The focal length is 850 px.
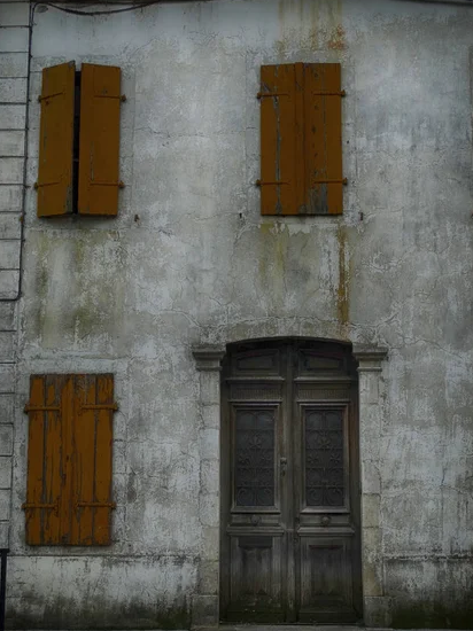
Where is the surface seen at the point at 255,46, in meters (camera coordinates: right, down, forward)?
(0.19, -2.64, 8.29)

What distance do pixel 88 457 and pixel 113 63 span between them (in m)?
3.83

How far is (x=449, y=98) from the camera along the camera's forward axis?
810 cm

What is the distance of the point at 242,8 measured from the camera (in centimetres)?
834

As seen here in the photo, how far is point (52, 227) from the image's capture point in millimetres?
8109

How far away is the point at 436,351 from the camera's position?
7785mm

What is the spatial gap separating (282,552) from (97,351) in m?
2.55

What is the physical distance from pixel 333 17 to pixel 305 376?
3529mm

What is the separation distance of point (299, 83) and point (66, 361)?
3.47 metres

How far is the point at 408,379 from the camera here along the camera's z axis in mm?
7772

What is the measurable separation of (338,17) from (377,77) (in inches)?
28.7

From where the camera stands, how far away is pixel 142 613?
752 centimetres

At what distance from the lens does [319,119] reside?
807 centimetres

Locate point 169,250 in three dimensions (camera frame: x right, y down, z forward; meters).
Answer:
(-0.64, -0.62, 8.03)

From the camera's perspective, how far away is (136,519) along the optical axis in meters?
7.68

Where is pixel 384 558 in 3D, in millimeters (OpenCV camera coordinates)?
(1313, 2162, 7510)

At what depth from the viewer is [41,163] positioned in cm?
816

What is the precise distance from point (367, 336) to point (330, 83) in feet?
8.09
